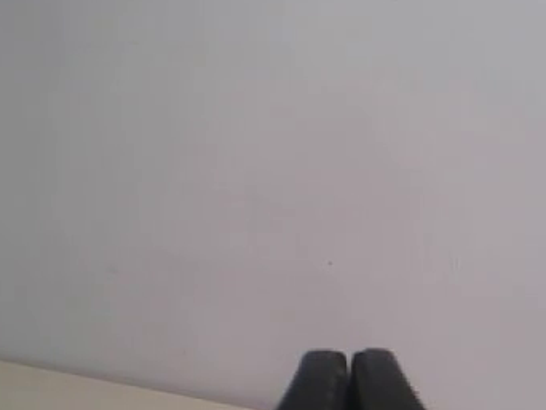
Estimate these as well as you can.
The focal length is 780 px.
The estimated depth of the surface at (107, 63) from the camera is 77.9 centimetres.
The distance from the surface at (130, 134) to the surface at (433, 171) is 30.3 centimetres.
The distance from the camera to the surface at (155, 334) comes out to 85.5 centimetres.
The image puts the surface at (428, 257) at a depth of 72.6 centimetres.
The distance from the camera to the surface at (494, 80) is 65.8 centimetres.
